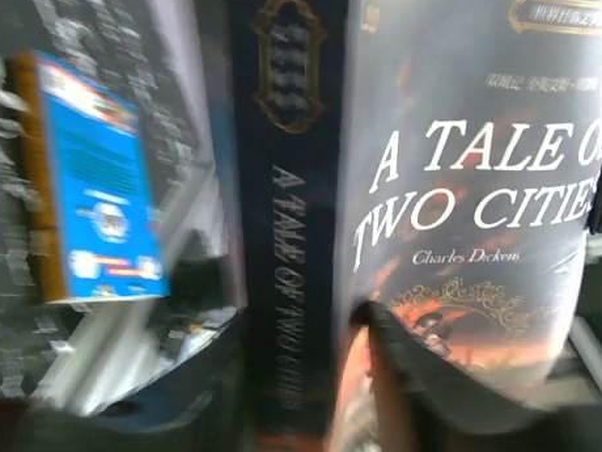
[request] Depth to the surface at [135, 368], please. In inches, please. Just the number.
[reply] 18.7
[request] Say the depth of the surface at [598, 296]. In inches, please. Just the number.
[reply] 39.8
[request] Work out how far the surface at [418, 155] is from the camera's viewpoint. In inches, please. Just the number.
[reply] 5.1
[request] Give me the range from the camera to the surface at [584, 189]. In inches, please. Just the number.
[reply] 5.9
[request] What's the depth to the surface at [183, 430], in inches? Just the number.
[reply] 2.4
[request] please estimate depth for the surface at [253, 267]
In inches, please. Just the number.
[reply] 4.1
